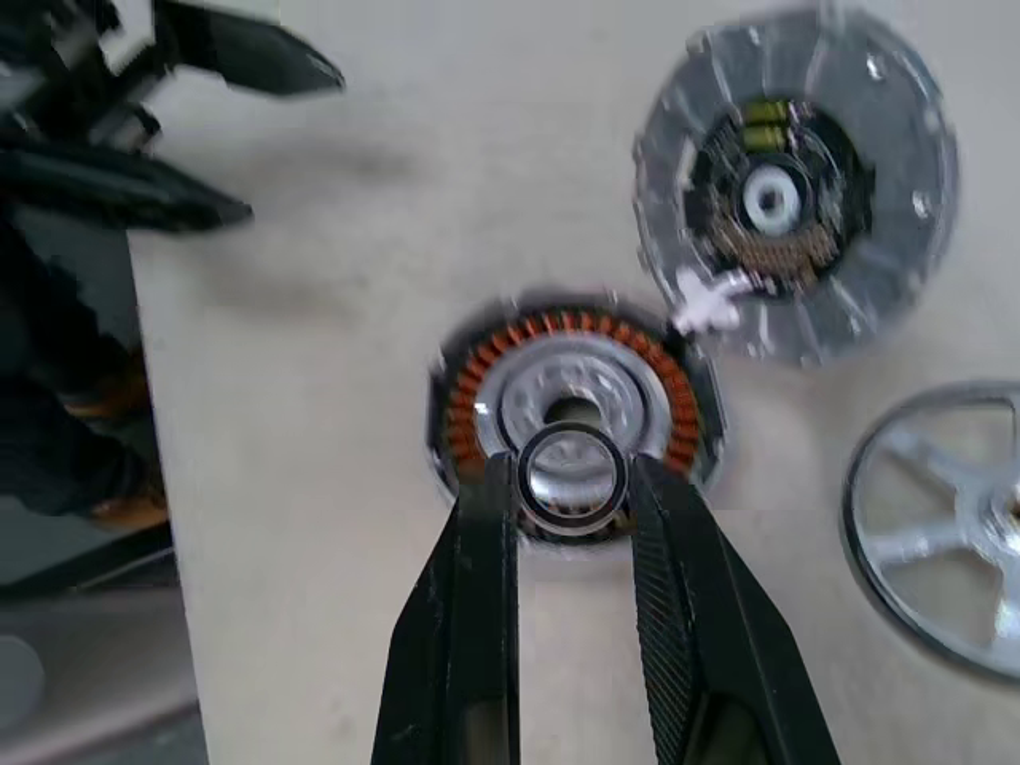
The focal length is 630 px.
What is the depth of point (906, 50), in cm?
13.6
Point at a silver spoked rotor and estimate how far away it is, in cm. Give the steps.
Pixel: (933, 478)
Edges: (931, 391), (931, 646)
Size in pixels = 646 - 391 = 255 px
Real size ≈ 7.0 cm
Distance = focal length * real size / size in pixels = 630 * 7.0 / 255 = 17.3 cm
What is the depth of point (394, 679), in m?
0.063
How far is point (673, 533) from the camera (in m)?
0.078
